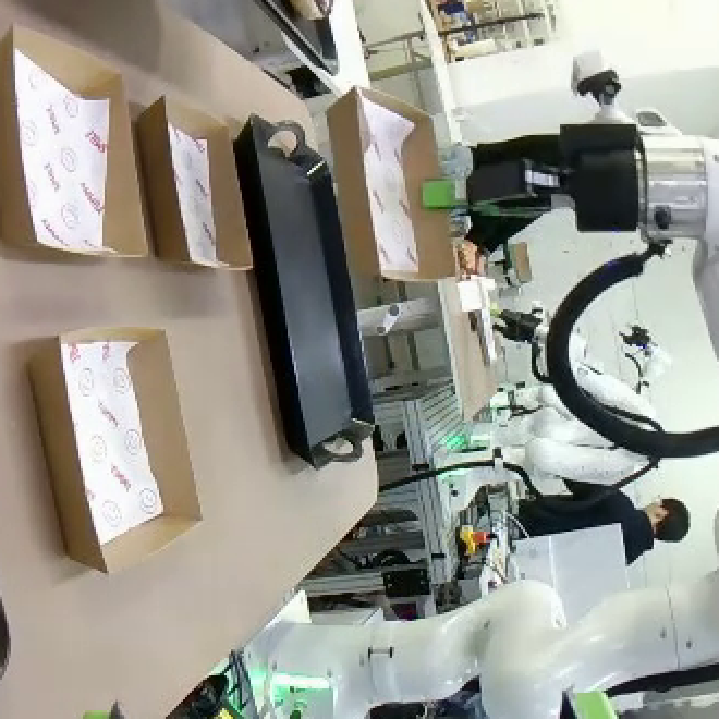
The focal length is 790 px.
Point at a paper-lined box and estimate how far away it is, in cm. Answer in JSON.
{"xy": [103, 382], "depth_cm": 51.1}
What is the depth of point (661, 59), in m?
3.79
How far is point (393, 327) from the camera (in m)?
2.71
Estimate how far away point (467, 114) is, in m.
4.17
